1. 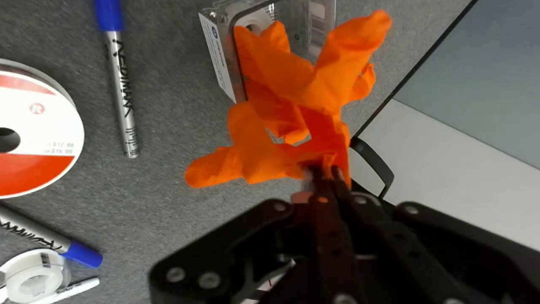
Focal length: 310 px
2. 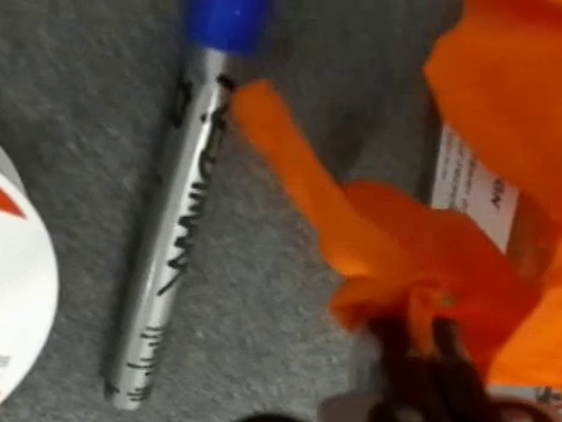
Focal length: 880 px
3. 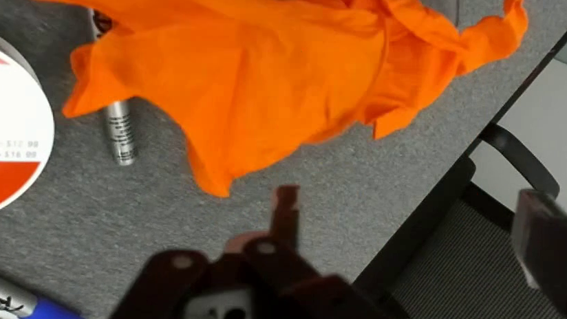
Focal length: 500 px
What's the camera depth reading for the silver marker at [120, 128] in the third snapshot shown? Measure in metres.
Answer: 0.296 meters
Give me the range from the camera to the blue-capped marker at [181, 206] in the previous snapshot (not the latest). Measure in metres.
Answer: 0.236 meters
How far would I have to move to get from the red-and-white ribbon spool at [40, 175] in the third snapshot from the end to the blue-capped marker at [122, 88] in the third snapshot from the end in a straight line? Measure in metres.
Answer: 0.093 meters
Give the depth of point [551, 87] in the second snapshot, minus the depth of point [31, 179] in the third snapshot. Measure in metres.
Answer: -0.097 meters
